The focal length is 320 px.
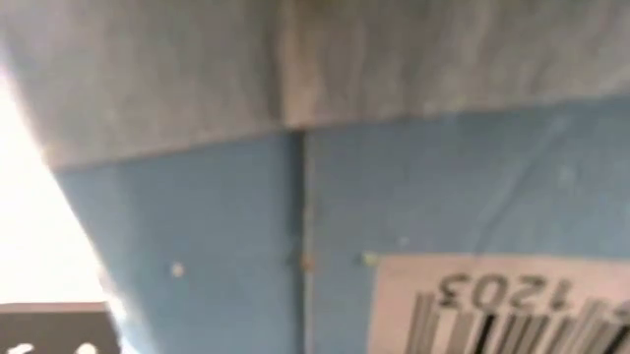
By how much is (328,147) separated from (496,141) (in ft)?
0.073

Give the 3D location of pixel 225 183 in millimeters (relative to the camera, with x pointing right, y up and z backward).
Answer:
(-12, -1, -46)

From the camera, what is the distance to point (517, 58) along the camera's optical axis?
39mm

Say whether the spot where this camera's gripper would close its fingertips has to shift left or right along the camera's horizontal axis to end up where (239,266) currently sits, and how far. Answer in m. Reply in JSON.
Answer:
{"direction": "left", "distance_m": 0.022}

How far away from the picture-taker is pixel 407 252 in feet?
0.160

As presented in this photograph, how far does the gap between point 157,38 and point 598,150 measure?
0.192 feet

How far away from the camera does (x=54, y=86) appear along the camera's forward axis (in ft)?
0.142

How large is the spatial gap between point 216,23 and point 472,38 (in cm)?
3.2

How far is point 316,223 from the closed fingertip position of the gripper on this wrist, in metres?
0.063

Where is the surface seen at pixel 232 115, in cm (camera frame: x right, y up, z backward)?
(-1.1, 0.9, -4.3)

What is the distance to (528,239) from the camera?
0.152ft

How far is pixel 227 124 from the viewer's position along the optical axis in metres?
0.044

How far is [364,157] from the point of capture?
4.4 cm

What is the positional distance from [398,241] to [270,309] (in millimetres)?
25

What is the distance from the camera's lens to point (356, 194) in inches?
1.79

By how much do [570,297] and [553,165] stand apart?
24mm

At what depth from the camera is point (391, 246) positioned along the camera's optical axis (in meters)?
0.048

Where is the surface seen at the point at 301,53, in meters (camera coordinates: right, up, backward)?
(-0.001, 0.016, -0.040)

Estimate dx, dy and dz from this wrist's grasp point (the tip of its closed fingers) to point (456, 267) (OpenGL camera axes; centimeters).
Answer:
(1.2, 0.5, 5.9)

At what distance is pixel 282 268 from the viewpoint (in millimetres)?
51
